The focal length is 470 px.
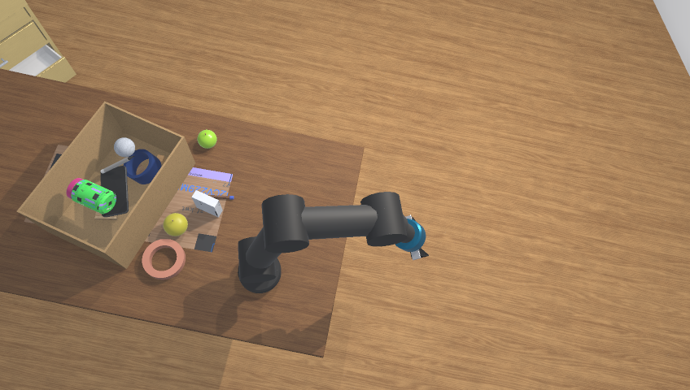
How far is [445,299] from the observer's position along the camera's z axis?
225.0cm

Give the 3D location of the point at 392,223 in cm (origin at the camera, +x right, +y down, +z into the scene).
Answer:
(10.6, 6.4, 103.9)

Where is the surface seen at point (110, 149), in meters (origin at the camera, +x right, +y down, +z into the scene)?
(-0.739, -0.145, 1.474)

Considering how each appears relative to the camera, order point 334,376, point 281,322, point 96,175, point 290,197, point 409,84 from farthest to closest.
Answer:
point 409,84 > point 334,376 > point 96,175 > point 281,322 > point 290,197

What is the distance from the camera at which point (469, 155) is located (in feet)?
8.45

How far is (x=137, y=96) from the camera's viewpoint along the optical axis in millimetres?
2503

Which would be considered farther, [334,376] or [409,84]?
[409,84]

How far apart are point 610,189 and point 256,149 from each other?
2.05 metres

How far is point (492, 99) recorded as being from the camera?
2739 mm

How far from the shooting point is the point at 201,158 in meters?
1.50

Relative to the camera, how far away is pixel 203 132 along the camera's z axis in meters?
1.48

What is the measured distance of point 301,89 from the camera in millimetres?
2628

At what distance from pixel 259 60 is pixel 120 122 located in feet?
4.49

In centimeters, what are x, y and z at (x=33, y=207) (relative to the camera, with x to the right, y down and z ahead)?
(-83.4, 3.4, 125.6)

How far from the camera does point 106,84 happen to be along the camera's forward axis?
2511 millimetres

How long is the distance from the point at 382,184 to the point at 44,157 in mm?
1507

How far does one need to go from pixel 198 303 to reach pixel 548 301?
173.1 centimetres

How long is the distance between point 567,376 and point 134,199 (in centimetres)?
200.7

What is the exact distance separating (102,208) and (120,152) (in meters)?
0.18

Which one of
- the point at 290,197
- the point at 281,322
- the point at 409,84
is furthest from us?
the point at 409,84

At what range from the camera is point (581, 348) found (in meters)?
2.23

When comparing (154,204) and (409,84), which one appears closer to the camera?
(154,204)

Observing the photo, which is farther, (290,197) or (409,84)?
(409,84)
